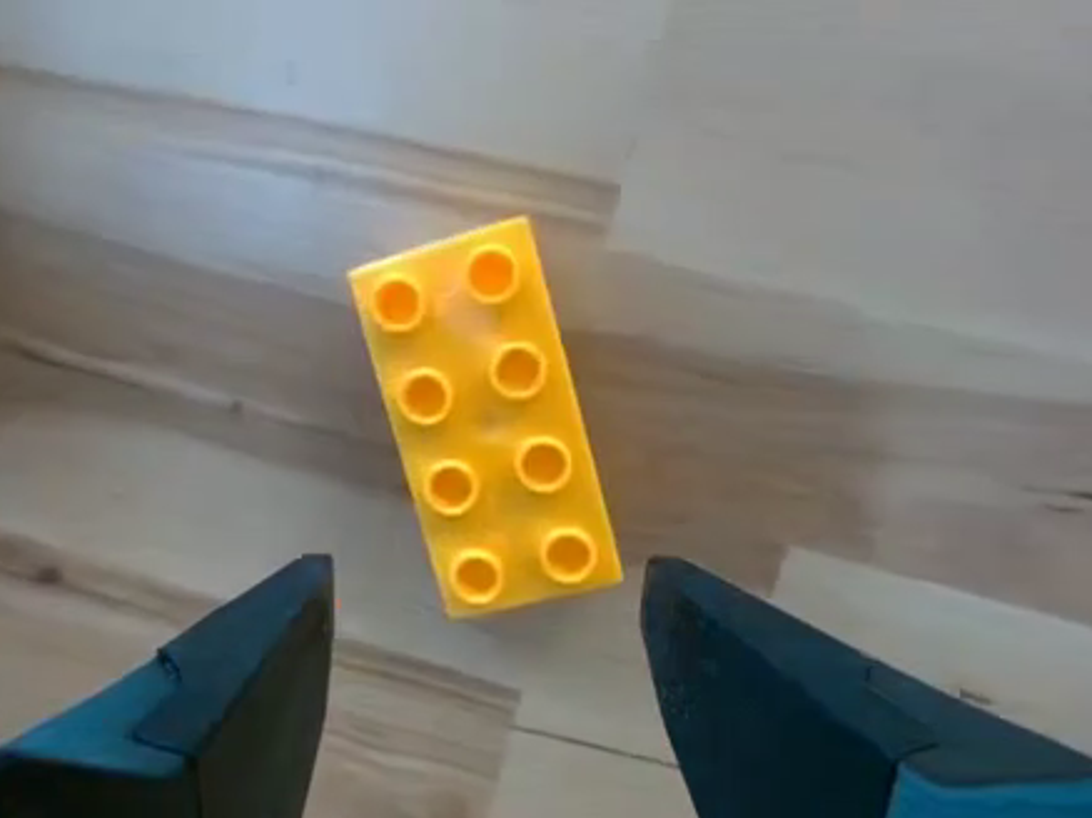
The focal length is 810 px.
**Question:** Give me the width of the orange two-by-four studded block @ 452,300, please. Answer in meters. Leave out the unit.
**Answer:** 0.031

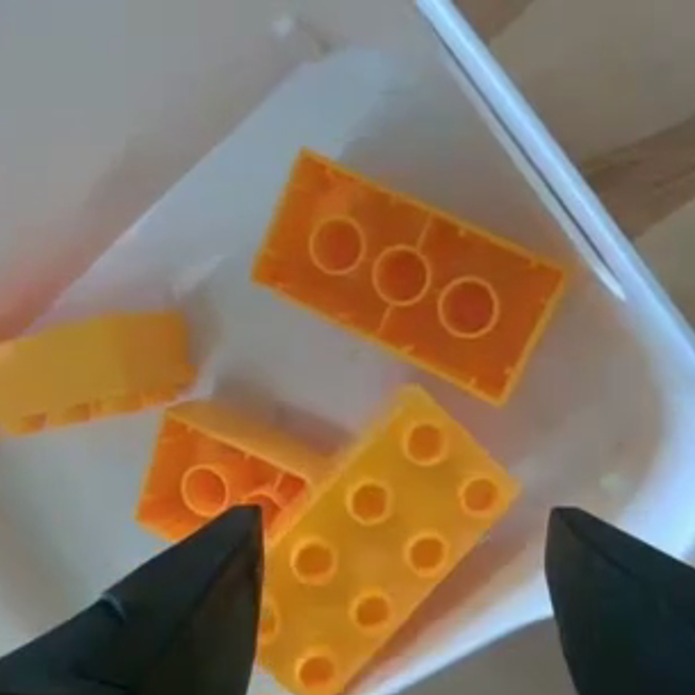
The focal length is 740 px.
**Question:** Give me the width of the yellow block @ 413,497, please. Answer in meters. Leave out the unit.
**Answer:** 0.032

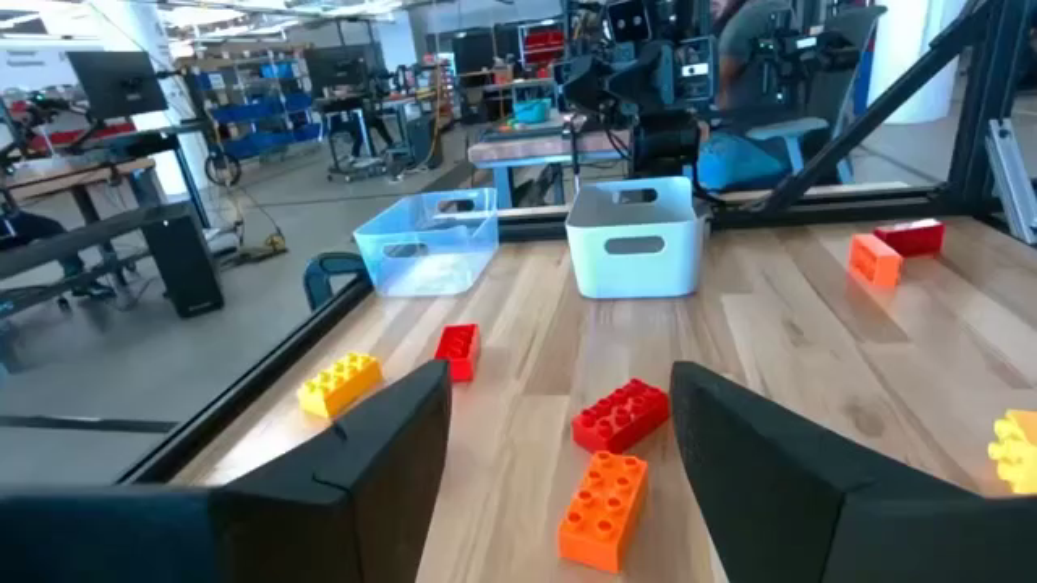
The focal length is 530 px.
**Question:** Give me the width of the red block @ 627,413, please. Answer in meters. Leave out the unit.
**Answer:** 0.034

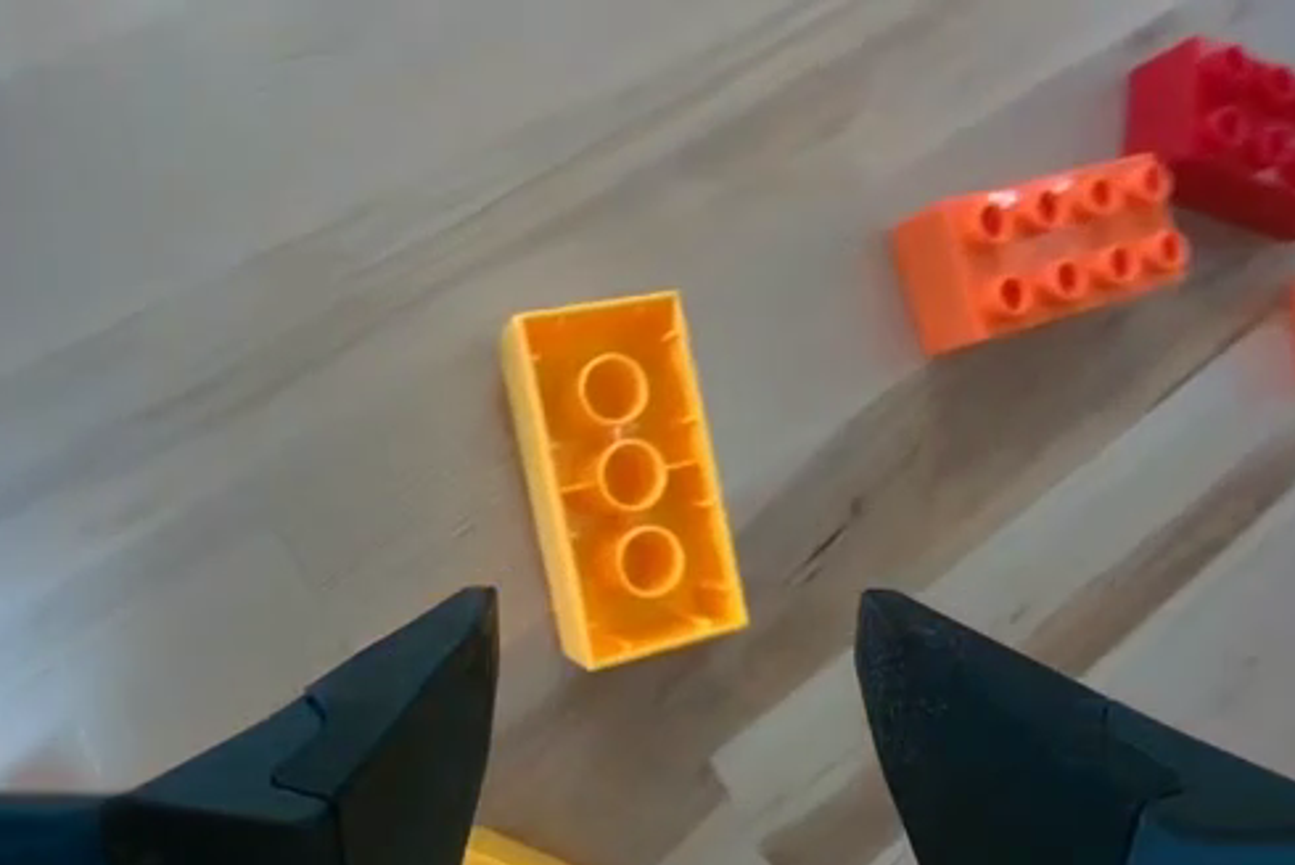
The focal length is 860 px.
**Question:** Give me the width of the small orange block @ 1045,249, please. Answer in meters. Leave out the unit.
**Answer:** 0.029

